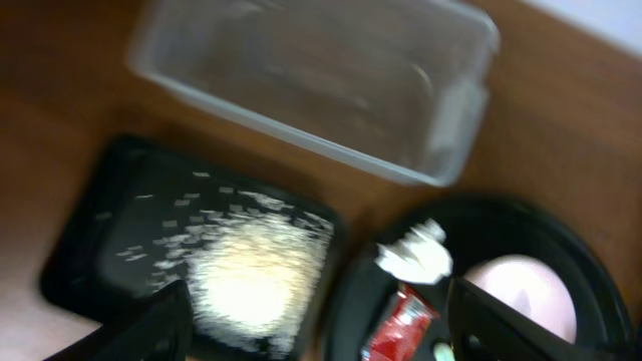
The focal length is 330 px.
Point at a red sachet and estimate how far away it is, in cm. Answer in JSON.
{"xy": [393, 344], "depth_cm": 35.8}
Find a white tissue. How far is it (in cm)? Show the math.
Pixel: (415, 260)
Edge pixels: (389, 273), (442, 245)
Span in pixels = sqrt((442 - 389)^2 + (273 - 245)^2) = 60 px
Actual span ≈ 6.5 cm
Depth = focal length * actual span / span in pixels = 330 * 6.5 / 60 = 35.8 cm
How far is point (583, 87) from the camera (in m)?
0.44
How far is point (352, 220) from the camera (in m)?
0.39
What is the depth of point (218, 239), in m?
0.37
